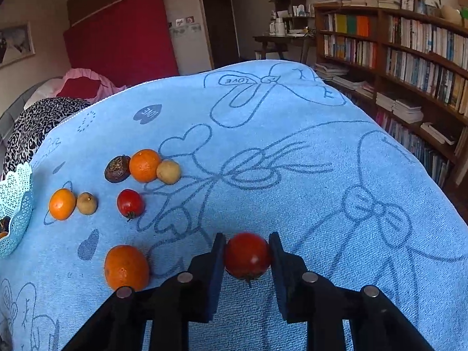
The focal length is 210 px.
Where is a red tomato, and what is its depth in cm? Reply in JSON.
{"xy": [247, 255], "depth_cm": 10.6}
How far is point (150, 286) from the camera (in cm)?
13.2
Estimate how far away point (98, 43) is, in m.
2.011
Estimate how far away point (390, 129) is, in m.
1.237
